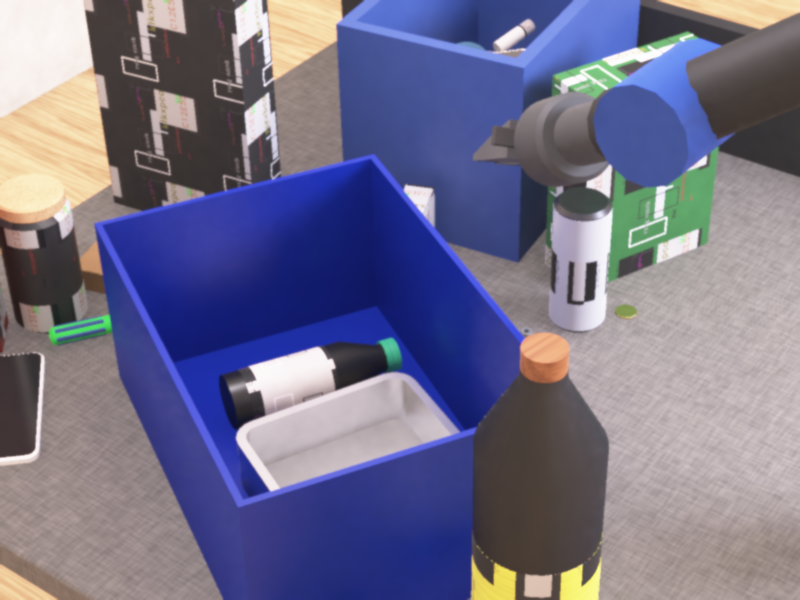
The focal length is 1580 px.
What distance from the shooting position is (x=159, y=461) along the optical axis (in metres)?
1.36

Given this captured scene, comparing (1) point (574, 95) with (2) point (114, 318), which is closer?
(1) point (574, 95)

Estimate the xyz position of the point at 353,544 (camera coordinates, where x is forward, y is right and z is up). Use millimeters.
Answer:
(1138, -33, -176)

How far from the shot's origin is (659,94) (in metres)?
1.01

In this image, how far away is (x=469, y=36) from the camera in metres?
1.79

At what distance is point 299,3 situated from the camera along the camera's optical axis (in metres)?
3.74

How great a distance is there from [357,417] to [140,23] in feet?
1.49

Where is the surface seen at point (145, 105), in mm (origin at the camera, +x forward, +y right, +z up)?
(1584, -255, 195)

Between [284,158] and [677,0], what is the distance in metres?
2.18

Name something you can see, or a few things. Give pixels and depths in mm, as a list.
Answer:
- can (580, 259): 1436 mm
- battery (514, 36): 1702 mm

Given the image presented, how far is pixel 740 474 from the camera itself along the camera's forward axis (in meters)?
1.33

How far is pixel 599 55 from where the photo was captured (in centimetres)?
163.1

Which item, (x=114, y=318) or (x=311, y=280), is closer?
(x=114, y=318)

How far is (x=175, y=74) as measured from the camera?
154.1 centimetres

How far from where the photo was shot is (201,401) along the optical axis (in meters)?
1.42

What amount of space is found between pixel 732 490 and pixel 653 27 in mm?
604

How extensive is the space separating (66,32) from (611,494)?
7.839 feet

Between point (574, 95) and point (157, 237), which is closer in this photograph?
point (574, 95)
